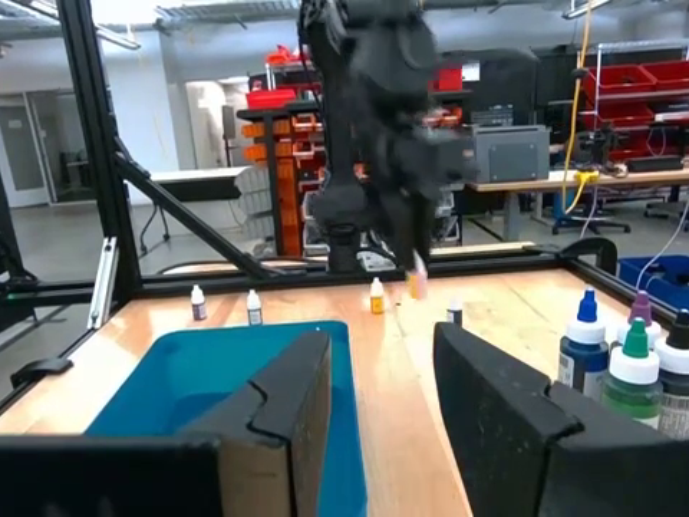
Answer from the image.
Could you tell me how far to the left or right the white cap at x=682, y=361 is from the fingers in cm?
right 21.7
can u tell if the bottle at x=630, y=395 is left or right of gripper
right
Does pointing the jaws straight at the bottle at x=630, y=395 require an upward or a downward shift in the gripper camera image?
down
How far ahead, along the approach direction, is the white cap at x=682, y=361 from the gripper fingers in cm?
16.4
